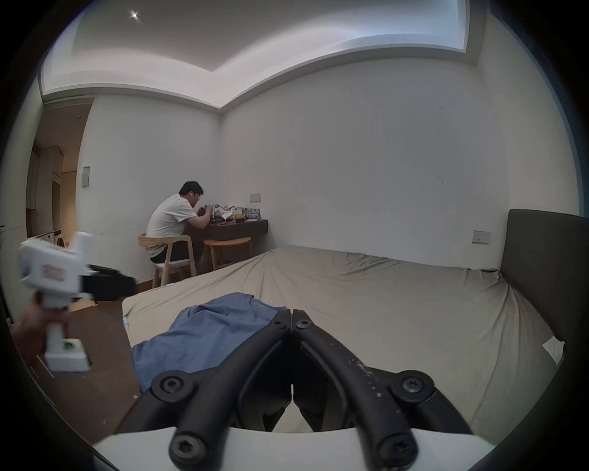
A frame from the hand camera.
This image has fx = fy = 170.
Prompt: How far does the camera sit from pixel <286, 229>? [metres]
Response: Pixel <286, 229> sits about 1.745 m away.

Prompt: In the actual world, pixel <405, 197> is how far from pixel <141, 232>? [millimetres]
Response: About 2546 mm apart.

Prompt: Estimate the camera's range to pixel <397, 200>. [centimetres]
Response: About 115.2 cm.

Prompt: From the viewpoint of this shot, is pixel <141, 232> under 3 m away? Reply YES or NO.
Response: YES

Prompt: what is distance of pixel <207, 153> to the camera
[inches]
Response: 80.9 in.

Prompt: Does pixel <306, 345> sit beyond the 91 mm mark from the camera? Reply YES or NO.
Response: NO

